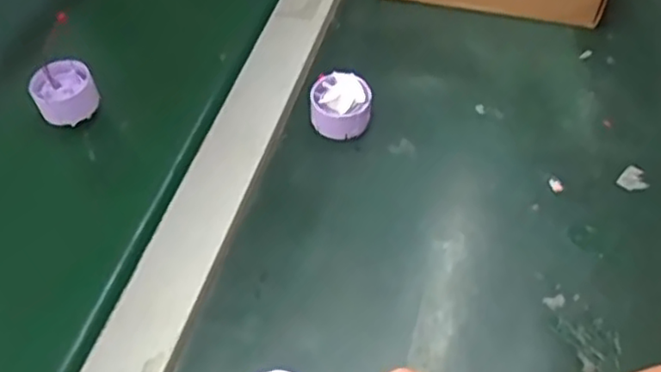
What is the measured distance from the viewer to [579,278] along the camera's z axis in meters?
0.451

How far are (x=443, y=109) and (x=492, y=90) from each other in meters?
0.045

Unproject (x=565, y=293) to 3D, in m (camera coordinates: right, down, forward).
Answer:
(0.152, 0.069, 0.446)

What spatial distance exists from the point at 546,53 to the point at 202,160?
0.979 feet

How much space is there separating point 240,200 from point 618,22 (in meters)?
0.359

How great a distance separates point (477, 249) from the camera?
46.9cm

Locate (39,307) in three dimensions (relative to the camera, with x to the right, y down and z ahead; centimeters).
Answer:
(-20.4, 8.5, 48.2)

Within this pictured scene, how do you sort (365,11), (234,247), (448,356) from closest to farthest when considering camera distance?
(448,356) < (234,247) < (365,11)

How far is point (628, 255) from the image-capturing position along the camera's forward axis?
0.460 metres

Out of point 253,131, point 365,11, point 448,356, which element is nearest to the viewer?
point 448,356

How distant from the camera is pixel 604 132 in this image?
52.8cm

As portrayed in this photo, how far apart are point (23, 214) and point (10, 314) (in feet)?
0.247

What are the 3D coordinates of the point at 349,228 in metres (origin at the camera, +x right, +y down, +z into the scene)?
(0.013, 0.030, 0.479)

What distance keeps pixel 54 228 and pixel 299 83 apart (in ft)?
0.715

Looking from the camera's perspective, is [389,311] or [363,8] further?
[363,8]

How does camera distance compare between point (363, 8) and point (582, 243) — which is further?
point (363, 8)

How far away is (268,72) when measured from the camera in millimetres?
572

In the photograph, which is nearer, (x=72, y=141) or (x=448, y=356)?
(x=448, y=356)

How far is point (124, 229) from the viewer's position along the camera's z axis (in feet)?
1.662

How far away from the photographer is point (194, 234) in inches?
18.72

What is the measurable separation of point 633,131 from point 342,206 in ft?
0.768

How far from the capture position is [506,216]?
0.488m

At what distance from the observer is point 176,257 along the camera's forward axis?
1.525ft
